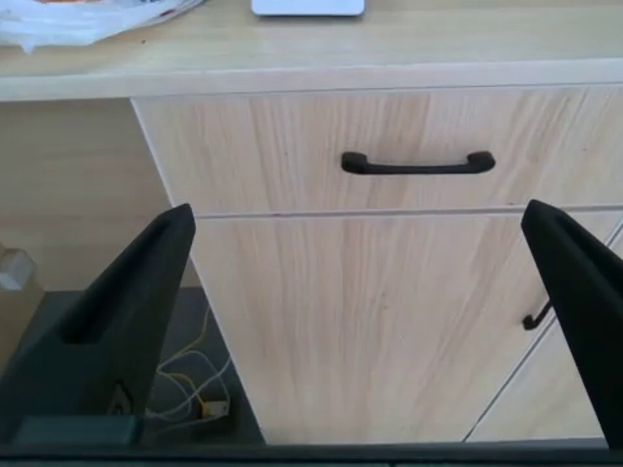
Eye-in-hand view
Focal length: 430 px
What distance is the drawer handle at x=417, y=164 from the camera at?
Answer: That's 35.5 centimeters.
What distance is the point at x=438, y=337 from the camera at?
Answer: That's 60.3 centimeters.
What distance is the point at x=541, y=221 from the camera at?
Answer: That's 11.5 centimeters.
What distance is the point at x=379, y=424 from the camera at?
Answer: That's 91.6 centimeters.
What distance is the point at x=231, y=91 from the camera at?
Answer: That's 31.6 centimeters.
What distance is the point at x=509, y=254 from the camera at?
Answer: That's 45.9 centimeters.
